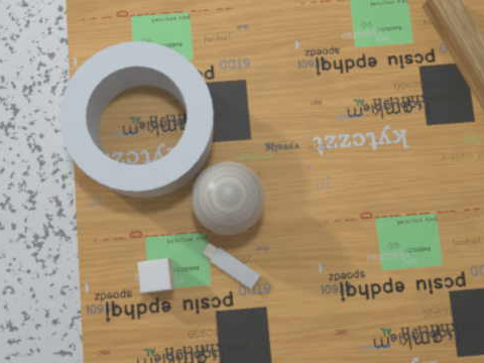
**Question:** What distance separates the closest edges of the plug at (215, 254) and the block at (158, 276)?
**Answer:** 2.6 centimeters

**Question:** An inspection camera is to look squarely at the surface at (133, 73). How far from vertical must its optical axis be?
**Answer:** 90 degrees

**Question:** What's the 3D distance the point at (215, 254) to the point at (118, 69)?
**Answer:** 16.3 centimeters

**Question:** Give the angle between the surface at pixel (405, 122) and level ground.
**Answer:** 0 degrees

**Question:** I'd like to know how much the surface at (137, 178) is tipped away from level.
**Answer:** 0 degrees

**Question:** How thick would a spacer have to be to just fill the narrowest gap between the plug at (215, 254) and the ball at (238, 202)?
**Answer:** 1.5 centimeters

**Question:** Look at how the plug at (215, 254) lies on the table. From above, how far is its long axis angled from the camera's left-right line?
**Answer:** 34 degrees

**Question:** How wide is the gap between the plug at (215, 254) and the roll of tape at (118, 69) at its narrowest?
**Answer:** 5.2 centimeters

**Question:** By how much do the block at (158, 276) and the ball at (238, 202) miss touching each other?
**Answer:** 3.7 centimeters

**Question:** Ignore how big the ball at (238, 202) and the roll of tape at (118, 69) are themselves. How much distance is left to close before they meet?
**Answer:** 0.6 centimeters

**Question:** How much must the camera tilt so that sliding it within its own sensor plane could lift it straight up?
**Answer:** 82 degrees

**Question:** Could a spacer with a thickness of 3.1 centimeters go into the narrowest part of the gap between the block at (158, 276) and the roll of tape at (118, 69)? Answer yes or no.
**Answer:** Yes

